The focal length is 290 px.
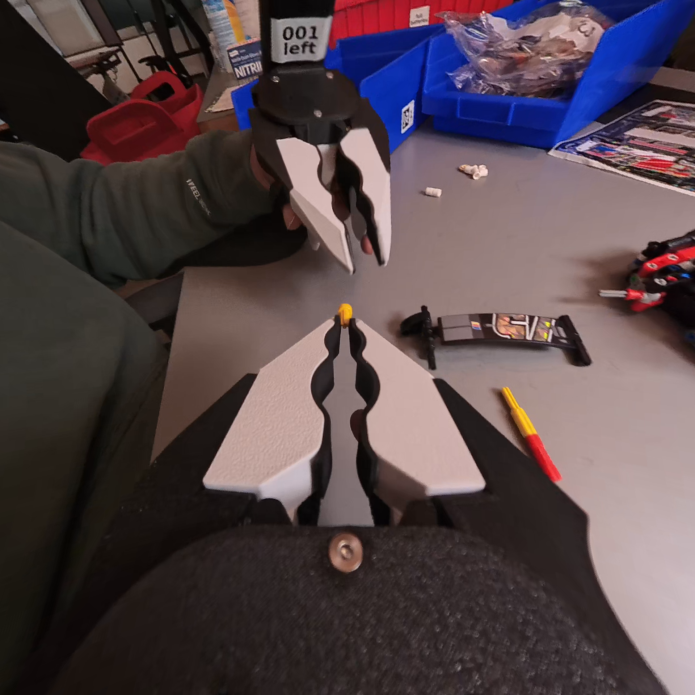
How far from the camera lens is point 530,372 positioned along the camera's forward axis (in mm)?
192

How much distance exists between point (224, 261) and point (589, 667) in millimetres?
361

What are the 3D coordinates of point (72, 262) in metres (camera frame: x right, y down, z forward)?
(-0.297, -0.092, 0.315)

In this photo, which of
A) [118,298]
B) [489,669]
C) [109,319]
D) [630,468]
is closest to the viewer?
[489,669]

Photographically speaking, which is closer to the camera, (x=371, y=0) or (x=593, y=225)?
(x=593, y=225)

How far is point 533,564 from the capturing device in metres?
0.05

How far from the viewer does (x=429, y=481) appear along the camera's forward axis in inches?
2.53

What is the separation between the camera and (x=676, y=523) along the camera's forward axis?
0.443 feet

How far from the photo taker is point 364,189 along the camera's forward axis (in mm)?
191

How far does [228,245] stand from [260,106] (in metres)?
0.16

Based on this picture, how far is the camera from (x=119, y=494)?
195mm

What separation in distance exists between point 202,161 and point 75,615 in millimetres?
340

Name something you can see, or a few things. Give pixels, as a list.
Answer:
- yellow peg [344,312]

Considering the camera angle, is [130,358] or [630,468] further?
[130,358]

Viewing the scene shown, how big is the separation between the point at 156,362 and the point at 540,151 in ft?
1.65

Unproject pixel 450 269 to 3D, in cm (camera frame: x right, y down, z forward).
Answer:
(9.3, -7.0, 26.4)

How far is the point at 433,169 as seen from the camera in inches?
15.13

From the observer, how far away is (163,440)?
208 millimetres
